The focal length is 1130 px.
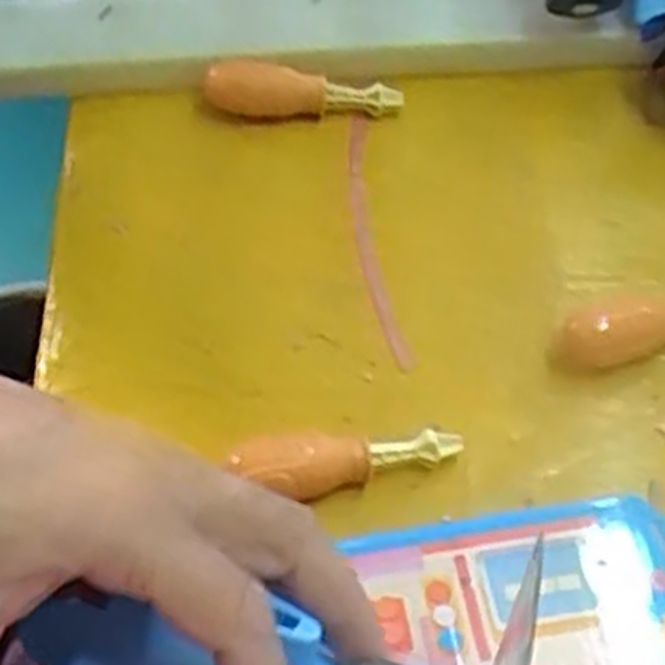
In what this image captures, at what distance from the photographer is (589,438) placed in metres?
0.468

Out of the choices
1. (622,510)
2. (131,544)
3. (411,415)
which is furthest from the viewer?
(411,415)

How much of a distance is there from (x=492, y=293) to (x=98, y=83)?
0.742 feet

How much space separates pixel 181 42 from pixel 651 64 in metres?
0.238

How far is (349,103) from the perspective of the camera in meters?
0.572

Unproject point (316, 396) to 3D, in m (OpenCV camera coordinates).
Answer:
(-0.006, 0.027, 0.476)

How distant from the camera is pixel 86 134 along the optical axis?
1.871 ft

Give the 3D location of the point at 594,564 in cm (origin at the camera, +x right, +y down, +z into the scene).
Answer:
(9.8, 8.7, 41.5)

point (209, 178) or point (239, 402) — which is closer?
point (239, 402)

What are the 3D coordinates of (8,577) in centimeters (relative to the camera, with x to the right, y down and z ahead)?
(-7.9, 6.0, 27.1)

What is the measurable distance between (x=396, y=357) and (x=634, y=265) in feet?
0.399

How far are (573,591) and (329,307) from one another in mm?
168

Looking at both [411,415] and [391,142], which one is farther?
[391,142]

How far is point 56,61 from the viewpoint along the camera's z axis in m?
0.580

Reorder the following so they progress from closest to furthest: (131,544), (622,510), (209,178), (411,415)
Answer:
1. (131,544)
2. (622,510)
3. (411,415)
4. (209,178)

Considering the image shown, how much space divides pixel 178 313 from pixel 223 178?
0.275 feet

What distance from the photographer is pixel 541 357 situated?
492 millimetres

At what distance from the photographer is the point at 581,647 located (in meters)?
0.394

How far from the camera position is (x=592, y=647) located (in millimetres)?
394

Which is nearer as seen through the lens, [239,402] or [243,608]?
[243,608]

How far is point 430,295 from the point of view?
511 millimetres

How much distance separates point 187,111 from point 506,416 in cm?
23.1

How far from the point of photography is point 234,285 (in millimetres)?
510
